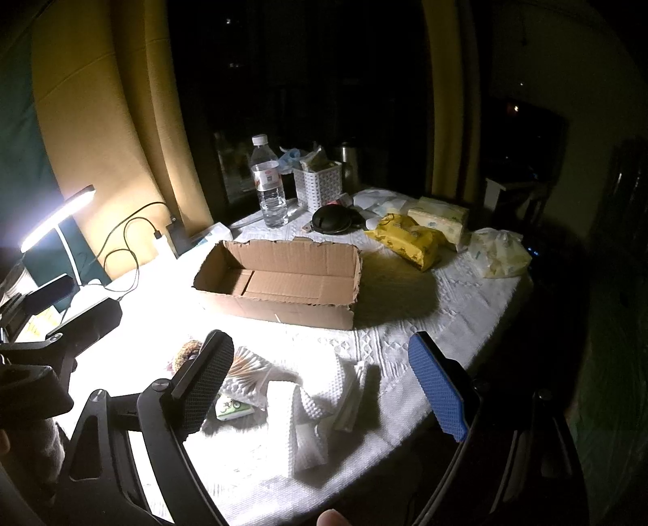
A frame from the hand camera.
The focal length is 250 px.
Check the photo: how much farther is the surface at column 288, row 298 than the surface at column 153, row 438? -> Estimated 14.3 inches.
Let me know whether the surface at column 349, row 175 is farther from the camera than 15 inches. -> Yes.
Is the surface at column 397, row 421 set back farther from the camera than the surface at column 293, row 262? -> No.
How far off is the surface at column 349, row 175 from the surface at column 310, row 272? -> Approximately 13.4 inches.
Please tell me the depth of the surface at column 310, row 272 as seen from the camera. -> Approximately 17.5 inches.
